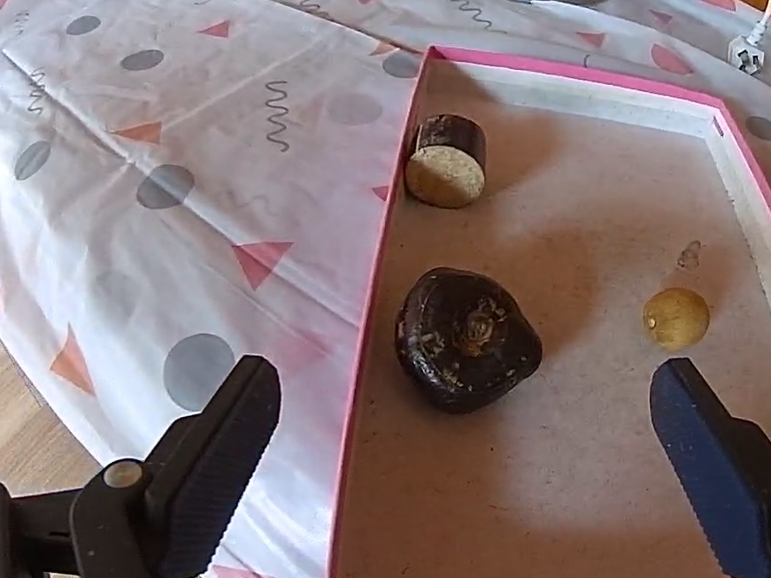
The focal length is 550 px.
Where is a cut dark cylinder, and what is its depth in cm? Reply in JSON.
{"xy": [446, 168], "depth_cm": 23.0}
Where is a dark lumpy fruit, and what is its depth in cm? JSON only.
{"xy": [466, 344], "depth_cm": 17.0}
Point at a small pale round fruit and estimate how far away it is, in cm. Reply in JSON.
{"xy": [677, 316], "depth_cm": 19.2}
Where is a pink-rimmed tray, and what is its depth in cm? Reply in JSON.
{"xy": [520, 544], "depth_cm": 14.7}
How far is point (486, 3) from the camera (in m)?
0.411
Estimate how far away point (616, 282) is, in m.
0.229
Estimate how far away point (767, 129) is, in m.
0.347
